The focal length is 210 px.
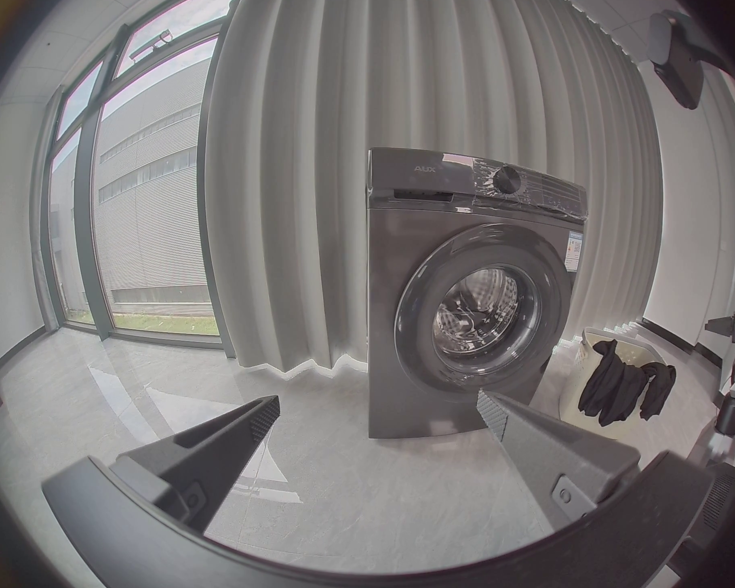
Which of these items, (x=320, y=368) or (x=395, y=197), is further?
(x=320, y=368)

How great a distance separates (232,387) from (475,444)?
104.2cm

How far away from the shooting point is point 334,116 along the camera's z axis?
0.648 meters

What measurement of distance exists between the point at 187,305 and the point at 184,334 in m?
0.216

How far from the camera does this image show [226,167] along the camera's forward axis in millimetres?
673

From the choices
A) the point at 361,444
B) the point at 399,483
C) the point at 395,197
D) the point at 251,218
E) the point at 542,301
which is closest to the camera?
the point at 395,197

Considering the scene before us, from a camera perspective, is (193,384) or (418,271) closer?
(418,271)

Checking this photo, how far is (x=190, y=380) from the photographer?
0.842 metres

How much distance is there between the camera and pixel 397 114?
2.195ft

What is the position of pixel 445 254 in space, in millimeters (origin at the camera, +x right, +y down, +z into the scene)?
(152, -77, 393)

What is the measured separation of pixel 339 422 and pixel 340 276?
584mm

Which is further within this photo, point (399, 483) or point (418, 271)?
point (399, 483)

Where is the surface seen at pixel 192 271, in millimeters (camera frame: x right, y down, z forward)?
(-1066, -135, 1060)

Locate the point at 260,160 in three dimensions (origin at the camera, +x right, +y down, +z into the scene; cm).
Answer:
(-39.8, -49.3, 64.8)

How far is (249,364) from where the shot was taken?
963 mm

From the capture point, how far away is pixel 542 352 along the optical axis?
0.463 m

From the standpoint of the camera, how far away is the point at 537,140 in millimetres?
661

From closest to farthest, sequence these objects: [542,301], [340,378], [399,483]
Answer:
[542,301], [399,483], [340,378]

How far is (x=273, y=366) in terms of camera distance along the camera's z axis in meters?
0.982

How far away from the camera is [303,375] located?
3.161 feet

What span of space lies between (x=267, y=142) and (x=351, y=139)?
320 mm

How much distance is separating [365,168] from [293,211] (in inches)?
12.92

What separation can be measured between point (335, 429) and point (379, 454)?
7.42 inches
